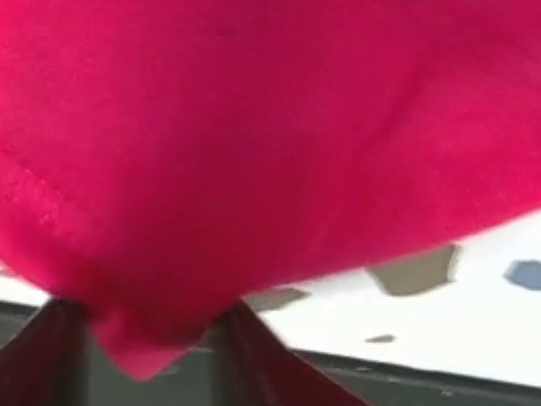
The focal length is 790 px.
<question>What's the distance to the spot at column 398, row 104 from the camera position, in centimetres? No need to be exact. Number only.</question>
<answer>11</answer>
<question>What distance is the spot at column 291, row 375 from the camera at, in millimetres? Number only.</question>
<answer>99</answer>
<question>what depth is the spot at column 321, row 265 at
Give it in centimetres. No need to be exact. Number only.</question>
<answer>13</answer>
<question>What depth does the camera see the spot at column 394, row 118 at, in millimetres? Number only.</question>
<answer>110</answer>
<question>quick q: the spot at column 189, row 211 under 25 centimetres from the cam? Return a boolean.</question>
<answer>true</answer>
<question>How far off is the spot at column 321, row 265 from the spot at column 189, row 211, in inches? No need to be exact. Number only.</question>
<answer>1</answer>
